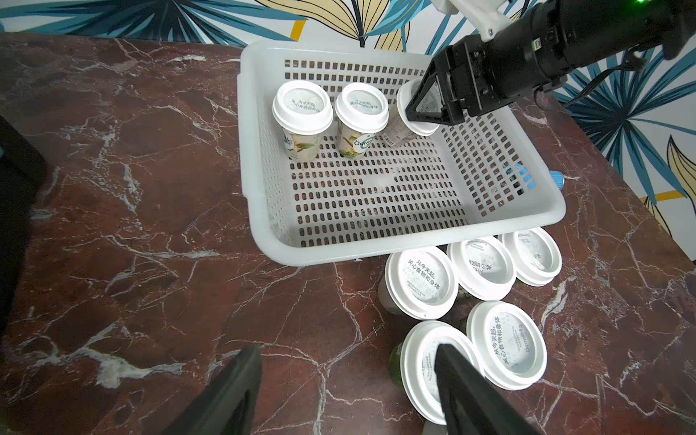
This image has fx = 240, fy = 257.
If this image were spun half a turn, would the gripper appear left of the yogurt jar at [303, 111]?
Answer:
yes
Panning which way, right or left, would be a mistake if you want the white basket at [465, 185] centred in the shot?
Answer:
left
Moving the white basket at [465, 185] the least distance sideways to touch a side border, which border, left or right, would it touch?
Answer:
right
